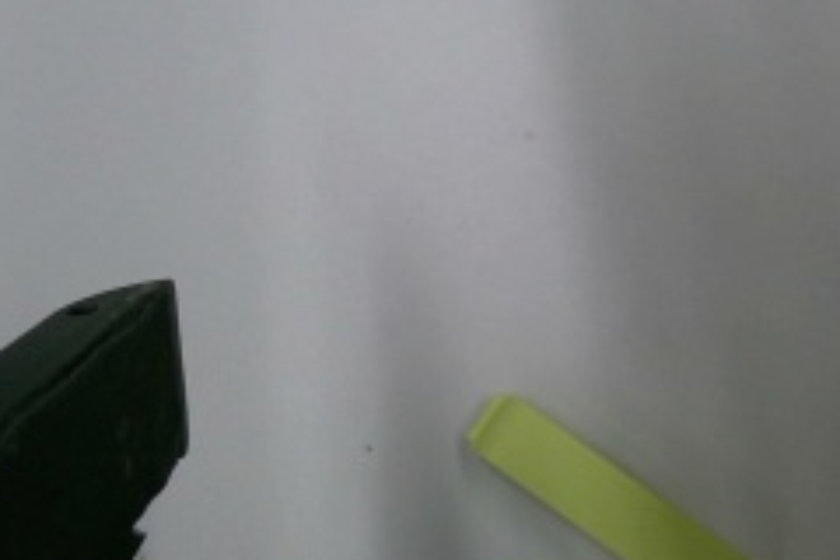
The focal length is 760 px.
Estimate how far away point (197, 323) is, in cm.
15.4
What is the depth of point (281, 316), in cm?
15.4
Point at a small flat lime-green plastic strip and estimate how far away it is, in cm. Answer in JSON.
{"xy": [628, 523], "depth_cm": 13.7}
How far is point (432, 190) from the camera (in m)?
0.162
